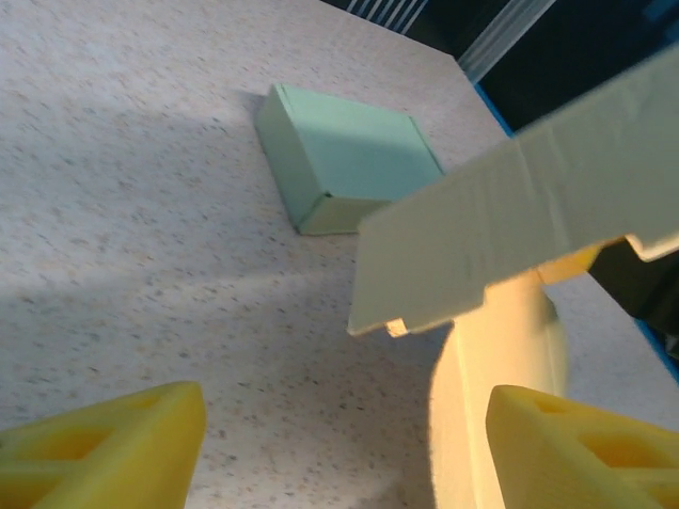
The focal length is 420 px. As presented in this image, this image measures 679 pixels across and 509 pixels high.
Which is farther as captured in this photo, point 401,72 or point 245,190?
point 401,72

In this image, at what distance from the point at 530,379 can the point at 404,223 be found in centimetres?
15.4

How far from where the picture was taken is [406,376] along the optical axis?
27.6cm

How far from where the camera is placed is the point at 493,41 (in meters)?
0.692

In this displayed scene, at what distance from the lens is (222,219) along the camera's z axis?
262 mm

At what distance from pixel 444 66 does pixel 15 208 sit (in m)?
0.634

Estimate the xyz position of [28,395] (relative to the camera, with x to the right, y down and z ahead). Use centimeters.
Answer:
(-12.3, 5.6, 16.3)

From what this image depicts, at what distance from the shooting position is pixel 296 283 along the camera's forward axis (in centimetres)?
26.7

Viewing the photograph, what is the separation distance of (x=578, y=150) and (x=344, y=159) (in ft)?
0.719

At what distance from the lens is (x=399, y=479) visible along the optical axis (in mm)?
232

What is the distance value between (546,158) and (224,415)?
17.8 cm

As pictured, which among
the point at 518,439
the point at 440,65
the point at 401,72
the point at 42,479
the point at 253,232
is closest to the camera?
the point at 42,479

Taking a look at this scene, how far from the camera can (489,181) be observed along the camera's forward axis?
100mm

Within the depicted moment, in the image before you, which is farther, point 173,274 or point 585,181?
point 173,274

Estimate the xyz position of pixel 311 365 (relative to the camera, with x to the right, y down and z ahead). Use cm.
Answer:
(-1.6, 6.4, 24.1)

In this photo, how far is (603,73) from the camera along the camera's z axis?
1.959ft

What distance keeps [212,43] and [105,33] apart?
0.090 meters

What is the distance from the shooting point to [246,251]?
0.259 metres

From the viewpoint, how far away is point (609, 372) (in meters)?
0.425

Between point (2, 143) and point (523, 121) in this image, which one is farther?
point (523, 121)

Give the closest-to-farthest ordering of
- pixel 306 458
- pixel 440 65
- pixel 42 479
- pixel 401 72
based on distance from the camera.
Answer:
pixel 42 479
pixel 306 458
pixel 401 72
pixel 440 65

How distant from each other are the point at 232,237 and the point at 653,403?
476 mm

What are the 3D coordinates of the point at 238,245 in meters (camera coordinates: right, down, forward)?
(-0.063, -0.005, 0.258)
